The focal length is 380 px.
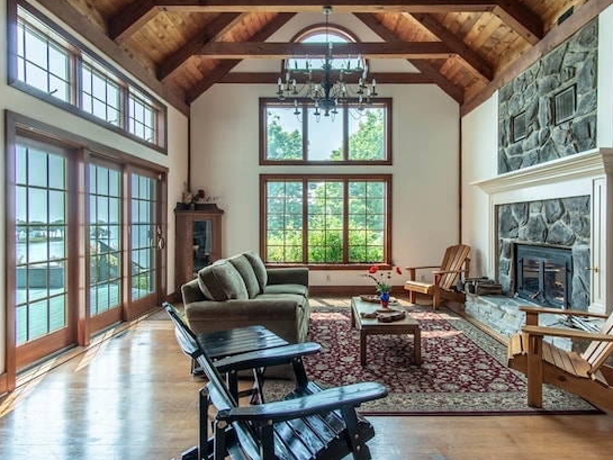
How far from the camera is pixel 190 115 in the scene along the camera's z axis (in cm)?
661

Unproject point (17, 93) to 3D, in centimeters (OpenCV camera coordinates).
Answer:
(-221, -104, 296)

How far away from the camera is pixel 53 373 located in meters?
3.16

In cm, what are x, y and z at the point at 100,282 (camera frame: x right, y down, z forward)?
(-231, 59, 432)

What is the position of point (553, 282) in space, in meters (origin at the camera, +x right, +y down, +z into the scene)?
(2.72, 0.58, 4.02)

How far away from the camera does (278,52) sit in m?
5.60

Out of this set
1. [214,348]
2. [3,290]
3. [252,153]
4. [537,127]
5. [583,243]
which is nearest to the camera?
[214,348]

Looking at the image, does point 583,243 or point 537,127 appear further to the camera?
point 537,127

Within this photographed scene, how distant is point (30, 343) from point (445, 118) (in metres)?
6.45

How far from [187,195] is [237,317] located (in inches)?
146

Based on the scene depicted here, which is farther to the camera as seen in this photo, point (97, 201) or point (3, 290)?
point (97, 201)

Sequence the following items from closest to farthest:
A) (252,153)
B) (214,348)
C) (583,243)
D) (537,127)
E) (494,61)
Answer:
(214,348)
(583,243)
(537,127)
(494,61)
(252,153)

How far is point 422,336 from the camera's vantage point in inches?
159

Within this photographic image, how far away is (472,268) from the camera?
5914 millimetres

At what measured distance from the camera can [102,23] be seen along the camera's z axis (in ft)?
13.7

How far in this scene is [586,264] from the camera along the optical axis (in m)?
3.36

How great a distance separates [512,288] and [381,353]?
7.58 feet

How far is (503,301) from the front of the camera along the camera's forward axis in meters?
4.42

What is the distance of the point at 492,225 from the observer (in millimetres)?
5253

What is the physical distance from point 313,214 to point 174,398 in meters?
4.34

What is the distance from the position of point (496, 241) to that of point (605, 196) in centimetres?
216

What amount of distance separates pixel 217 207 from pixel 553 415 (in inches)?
214

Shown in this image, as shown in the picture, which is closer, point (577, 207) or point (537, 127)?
point (577, 207)
